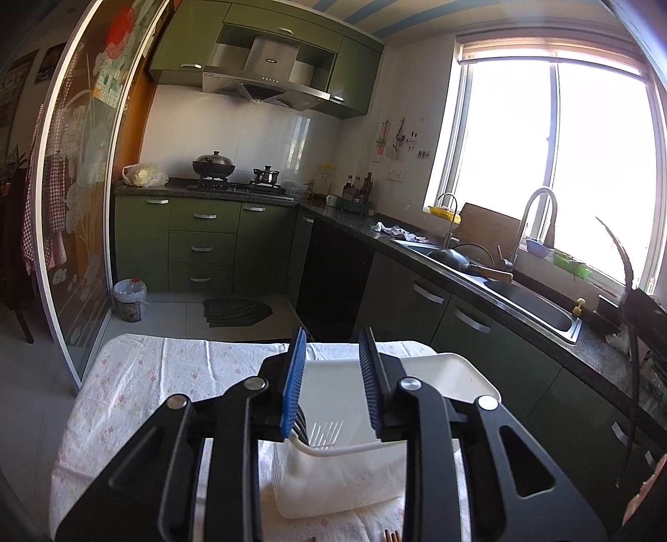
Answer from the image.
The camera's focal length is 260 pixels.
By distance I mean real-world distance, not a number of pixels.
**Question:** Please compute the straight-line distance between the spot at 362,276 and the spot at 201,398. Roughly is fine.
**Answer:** 907 millimeters

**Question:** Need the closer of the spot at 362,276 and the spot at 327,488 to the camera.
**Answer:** The spot at 327,488

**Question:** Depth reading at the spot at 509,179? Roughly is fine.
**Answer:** 1079 millimeters

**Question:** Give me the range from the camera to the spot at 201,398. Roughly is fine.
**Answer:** 254 millimeters

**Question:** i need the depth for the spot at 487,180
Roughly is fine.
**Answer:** 1206 millimeters

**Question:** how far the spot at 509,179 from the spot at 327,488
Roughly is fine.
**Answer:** 1509 millimeters

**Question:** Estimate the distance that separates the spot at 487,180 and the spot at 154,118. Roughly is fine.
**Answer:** 2399 millimeters

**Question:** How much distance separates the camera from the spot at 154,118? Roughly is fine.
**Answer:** 1390 millimeters

